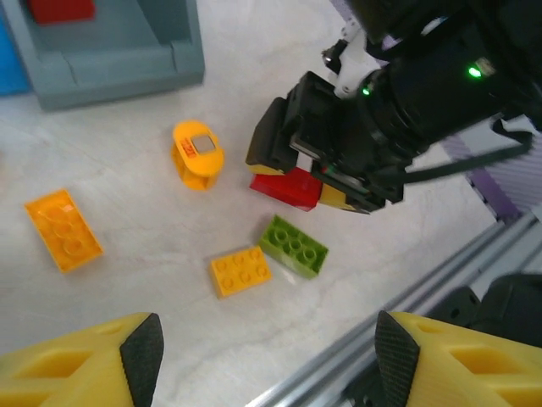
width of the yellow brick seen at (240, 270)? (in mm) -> roughly 34 mm
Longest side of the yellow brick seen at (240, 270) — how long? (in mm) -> roughly 50 mm
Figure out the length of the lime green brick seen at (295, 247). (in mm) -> roughly 65 mm
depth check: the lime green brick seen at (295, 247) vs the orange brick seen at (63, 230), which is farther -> the lime green brick
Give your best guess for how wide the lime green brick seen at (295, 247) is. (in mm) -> roughly 36 mm
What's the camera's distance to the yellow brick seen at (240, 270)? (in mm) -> roughly 288 mm
